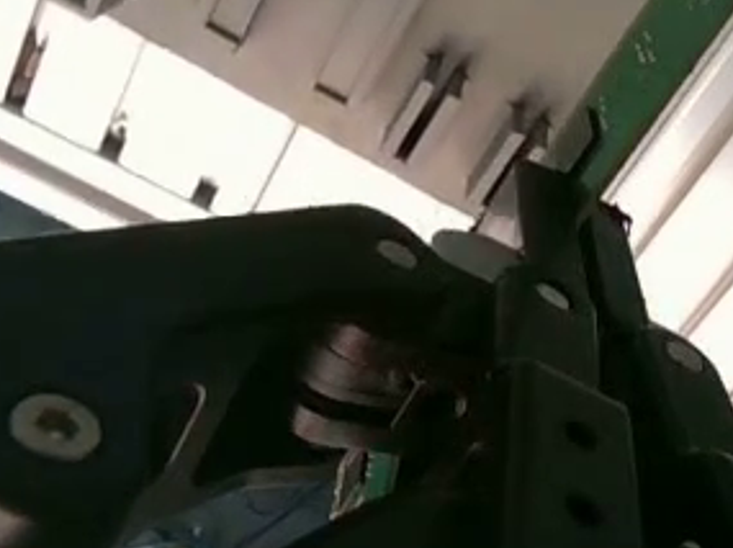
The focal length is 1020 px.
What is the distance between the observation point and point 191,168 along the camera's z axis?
1.364ft

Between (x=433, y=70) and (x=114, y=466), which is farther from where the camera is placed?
(x=433, y=70)

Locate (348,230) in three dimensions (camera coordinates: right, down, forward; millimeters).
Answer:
(-2, -5, 118)

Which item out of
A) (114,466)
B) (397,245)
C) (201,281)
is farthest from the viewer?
(397,245)

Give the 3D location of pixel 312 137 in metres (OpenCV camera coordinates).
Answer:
(-0.020, -0.052, 0.400)

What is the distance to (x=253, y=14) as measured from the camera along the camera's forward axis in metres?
0.36

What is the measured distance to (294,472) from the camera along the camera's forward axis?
0.11 metres

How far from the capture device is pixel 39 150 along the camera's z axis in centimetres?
42.0

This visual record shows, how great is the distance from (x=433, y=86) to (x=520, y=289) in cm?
23.7

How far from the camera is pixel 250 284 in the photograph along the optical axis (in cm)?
10.3

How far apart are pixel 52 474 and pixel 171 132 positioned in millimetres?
345

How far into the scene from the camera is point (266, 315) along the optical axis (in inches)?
4.04

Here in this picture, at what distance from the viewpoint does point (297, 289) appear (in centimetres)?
10.6

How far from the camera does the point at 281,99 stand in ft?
1.26

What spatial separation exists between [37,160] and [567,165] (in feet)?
1.02

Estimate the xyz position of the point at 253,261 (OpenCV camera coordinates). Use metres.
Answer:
(-0.011, -0.001, 0.106)

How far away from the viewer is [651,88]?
0.512 ft

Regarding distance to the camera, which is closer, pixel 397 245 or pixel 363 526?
pixel 363 526

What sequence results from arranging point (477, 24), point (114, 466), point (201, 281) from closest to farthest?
point (114, 466) → point (201, 281) → point (477, 24)

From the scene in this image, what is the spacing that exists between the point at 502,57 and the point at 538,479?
0.30 metres

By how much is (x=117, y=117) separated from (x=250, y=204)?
0.06 m

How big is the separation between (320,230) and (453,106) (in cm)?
24.6

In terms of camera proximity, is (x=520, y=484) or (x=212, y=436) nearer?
(x=520, y=484)
